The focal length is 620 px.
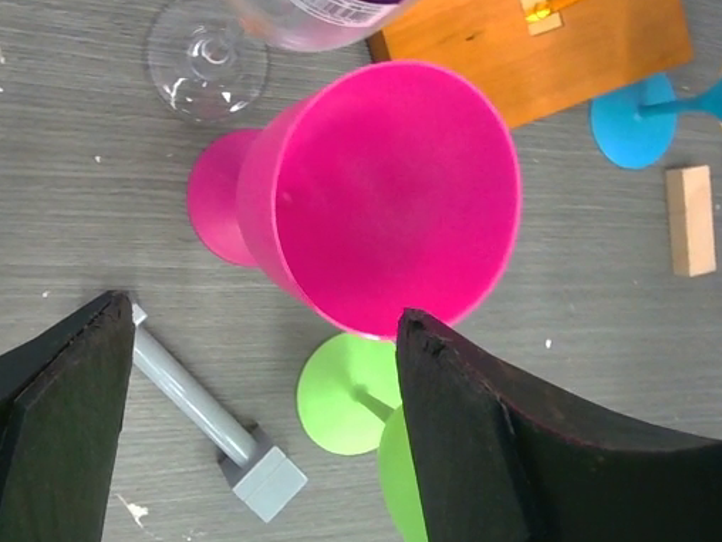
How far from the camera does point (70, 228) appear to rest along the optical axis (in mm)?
292

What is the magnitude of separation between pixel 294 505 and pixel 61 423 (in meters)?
0.293

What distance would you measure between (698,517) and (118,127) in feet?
0.984

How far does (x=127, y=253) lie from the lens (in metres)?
0.305

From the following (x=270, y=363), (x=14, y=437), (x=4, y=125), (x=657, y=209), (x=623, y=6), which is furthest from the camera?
(x=657, y=209)

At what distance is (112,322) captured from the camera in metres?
0.122

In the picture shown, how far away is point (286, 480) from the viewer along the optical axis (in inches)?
12.71

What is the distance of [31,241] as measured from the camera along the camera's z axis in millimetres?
284

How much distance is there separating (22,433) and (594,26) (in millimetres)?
402

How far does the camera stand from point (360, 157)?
25.5cm

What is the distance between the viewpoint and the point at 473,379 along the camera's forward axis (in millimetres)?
99

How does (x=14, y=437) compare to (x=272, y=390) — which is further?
(x=272, y=390)

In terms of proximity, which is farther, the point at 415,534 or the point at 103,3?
the point at 103,3

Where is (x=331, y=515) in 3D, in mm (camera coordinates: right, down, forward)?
(-19, 146, 373)

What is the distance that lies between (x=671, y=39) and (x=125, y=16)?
339 mm

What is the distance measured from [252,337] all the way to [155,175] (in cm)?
10.3

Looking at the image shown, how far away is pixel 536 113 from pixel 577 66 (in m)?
0.042

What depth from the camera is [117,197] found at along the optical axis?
0.983 feet

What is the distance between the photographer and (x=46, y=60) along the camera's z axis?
0.278 m

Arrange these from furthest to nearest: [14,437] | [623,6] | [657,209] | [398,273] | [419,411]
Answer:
[657,209] > [623,6] > [398,273] > [419,411] > [14,437]

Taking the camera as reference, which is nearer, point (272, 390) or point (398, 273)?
point (398, 273)

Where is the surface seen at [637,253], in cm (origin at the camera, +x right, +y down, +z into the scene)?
(18.9, -1.2, 45.4)

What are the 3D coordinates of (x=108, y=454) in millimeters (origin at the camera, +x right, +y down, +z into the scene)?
(-51, 37, 121)
